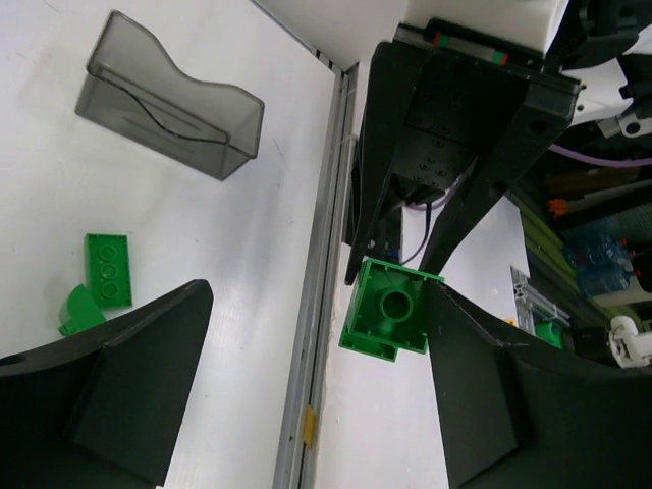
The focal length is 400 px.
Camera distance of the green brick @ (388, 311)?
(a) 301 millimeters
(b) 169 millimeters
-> b
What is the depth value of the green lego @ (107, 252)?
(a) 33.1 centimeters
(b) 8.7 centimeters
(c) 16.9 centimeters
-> a
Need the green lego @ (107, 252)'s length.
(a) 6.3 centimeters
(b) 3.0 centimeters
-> a
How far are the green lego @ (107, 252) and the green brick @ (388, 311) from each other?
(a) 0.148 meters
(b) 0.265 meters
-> b
